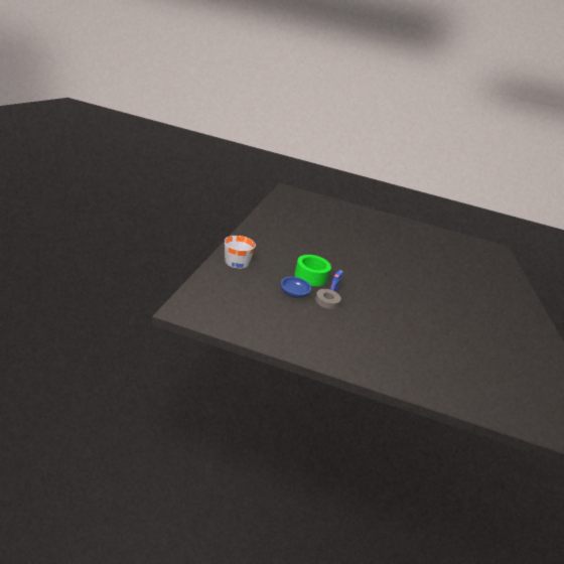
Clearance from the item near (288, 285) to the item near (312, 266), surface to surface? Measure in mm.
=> 15
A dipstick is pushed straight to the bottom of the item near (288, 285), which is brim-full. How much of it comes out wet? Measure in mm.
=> 16
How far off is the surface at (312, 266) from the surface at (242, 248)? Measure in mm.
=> 229
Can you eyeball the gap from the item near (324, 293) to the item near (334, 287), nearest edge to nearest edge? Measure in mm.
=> 10
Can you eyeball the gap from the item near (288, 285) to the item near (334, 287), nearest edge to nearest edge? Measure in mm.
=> 62
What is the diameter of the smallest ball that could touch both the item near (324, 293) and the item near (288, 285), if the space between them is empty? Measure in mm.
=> 18
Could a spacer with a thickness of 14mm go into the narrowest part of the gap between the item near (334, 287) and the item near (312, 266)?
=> Yes
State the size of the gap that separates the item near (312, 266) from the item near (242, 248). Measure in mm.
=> 136
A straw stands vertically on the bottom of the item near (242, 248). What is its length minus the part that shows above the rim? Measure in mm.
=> 62
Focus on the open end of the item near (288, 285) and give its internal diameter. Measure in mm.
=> 79
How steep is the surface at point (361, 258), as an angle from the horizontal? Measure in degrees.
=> 0
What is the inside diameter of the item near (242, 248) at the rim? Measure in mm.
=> 91
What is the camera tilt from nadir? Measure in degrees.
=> 58
